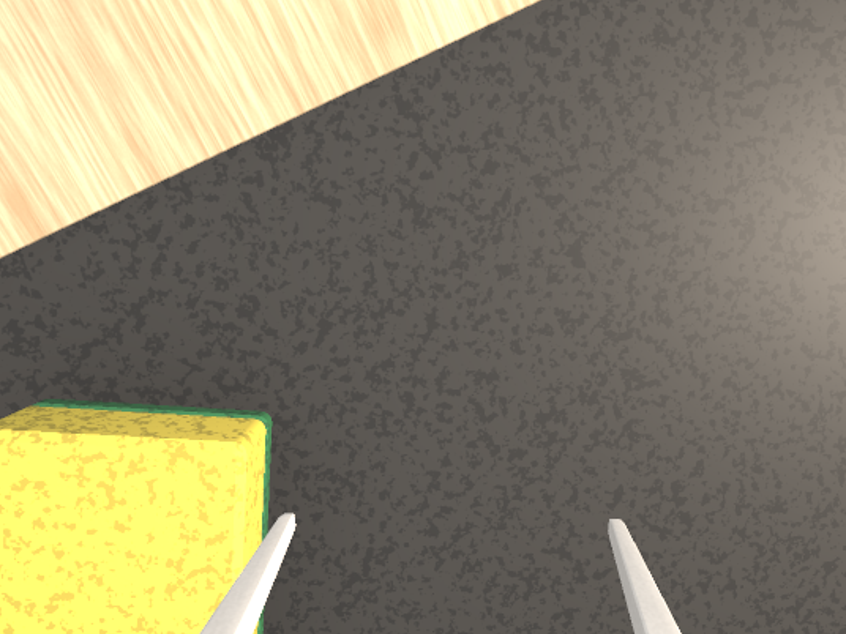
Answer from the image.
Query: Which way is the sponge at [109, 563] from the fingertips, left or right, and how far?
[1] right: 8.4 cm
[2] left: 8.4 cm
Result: 2
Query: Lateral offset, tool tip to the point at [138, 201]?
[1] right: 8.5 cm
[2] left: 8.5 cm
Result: 2
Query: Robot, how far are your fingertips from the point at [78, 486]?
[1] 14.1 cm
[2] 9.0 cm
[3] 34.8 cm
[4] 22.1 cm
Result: 2
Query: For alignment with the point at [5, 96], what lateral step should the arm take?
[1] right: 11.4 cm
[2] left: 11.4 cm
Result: 2
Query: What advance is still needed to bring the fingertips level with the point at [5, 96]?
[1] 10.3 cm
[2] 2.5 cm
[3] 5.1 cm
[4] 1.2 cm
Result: 3
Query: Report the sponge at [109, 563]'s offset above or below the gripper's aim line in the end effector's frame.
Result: Down: 1.5 cm
